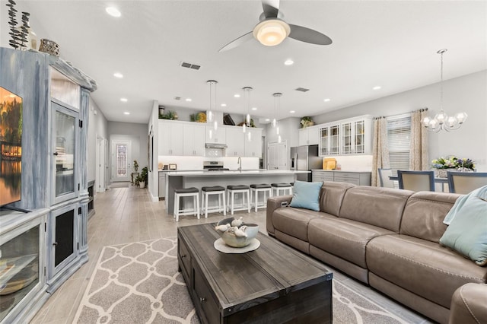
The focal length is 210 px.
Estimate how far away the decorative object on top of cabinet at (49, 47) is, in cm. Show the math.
Opposite edges: (39, 43), (59, 50)
Physical size ≈ 19.8 cm
Size in pixels = √((59 - 39)² + (50 - 43)²) = 21 px
Distance = focal length · physical size / size in pixels = 210 · 19.8 / 21 = 198.0 cm
